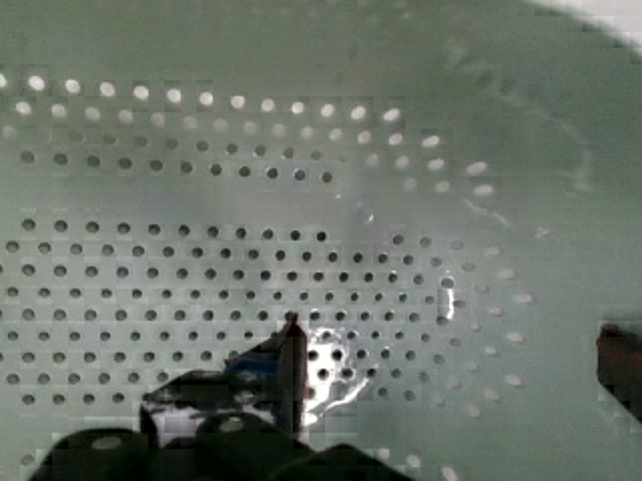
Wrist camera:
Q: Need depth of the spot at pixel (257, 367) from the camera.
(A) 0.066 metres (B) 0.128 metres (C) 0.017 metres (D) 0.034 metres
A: B
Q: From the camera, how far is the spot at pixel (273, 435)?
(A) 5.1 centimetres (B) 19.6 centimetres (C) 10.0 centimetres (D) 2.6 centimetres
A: C
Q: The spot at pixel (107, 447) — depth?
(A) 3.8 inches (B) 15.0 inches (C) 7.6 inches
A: A
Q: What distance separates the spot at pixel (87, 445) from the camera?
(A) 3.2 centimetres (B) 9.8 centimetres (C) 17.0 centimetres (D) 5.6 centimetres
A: B
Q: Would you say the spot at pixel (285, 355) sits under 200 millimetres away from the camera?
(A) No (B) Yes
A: B
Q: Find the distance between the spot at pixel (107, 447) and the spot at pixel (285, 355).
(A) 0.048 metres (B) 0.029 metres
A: A
